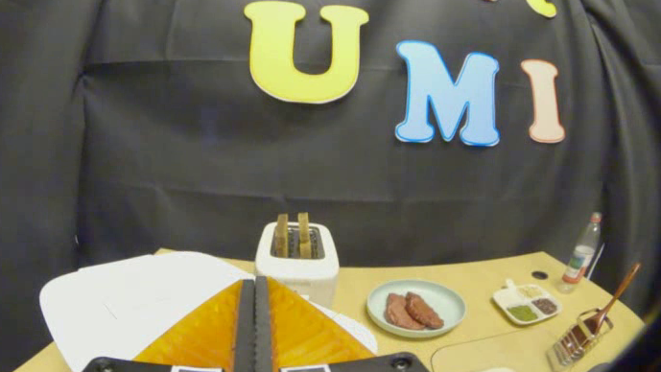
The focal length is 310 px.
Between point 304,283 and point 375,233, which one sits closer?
point 304,283

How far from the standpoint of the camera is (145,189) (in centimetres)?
74.1

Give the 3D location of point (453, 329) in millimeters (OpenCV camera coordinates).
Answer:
(244, 300, 481)

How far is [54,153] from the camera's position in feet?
2.00

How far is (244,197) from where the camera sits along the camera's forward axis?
2.583 ft

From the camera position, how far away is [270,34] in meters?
0.73

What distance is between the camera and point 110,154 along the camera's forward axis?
2.331ft

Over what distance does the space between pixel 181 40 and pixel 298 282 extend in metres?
0.78

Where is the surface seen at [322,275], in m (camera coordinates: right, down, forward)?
(-0.005, 0.132, 0.385)

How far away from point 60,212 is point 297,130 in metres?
0.78

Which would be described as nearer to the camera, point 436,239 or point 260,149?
point 260,149

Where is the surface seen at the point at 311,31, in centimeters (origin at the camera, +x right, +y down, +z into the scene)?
(-3.2, -48.2, 75.0)

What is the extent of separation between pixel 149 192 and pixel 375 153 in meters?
0.64

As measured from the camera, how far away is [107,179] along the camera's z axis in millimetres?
720

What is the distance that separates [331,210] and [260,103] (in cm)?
37.4

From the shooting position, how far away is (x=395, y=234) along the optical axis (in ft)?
2.79

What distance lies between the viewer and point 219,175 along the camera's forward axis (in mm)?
769

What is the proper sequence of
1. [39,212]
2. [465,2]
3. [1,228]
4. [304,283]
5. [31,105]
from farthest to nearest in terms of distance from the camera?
[465,2]
[39,212]
[31,105]
[1,228]
[304,283]

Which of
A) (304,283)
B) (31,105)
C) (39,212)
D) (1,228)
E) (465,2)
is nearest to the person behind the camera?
(304,283)

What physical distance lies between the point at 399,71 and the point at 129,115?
783mm

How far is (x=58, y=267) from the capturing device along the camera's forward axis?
650 millimetres

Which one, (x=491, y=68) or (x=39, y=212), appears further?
(x=491, y=68)

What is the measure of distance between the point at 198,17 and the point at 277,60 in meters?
0.29
